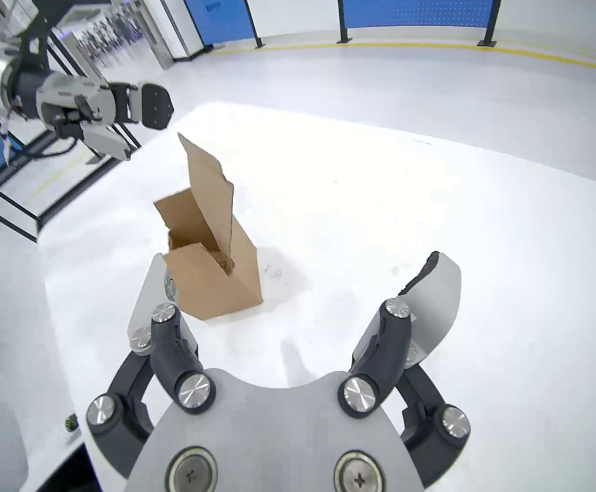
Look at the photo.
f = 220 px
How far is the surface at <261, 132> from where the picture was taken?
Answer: It's 46.9 cm away.
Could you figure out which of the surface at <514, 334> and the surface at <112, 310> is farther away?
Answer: That would be the surface at <112, 310>.
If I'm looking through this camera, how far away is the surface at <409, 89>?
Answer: 151.4 cm.
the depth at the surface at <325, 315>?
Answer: The camera is 23.1 cm from the surface at <325, 315>.
